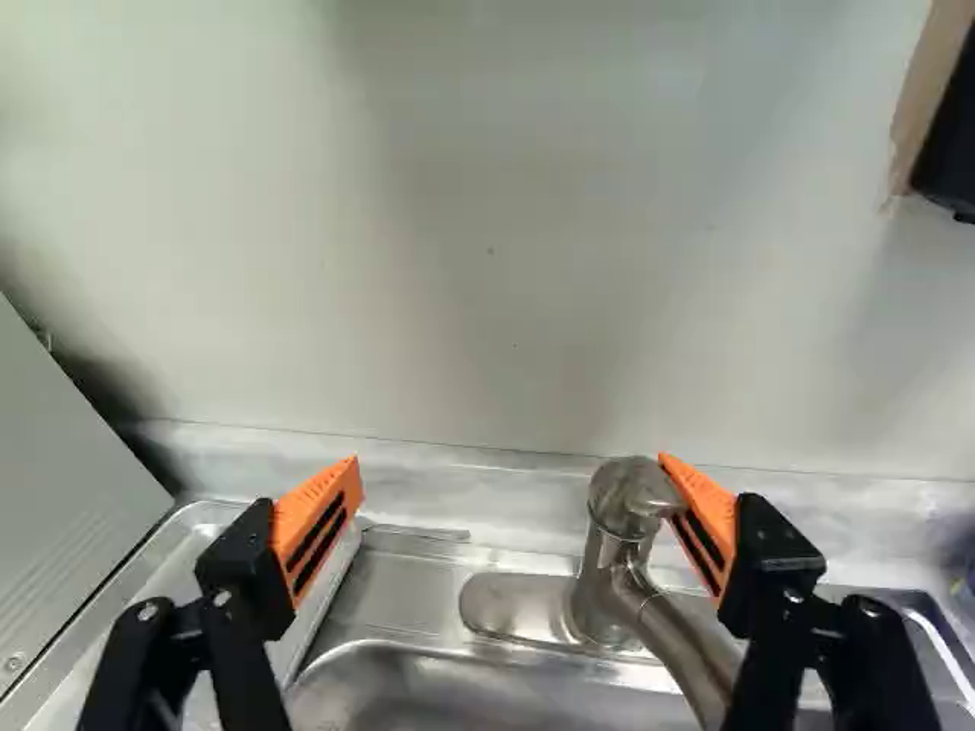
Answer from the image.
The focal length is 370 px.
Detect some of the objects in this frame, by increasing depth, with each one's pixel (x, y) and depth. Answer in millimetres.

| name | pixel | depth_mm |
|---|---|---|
| metal faucet | [614, 602] | 237 |
| stainless steel sink | [393, 649] | 329 |

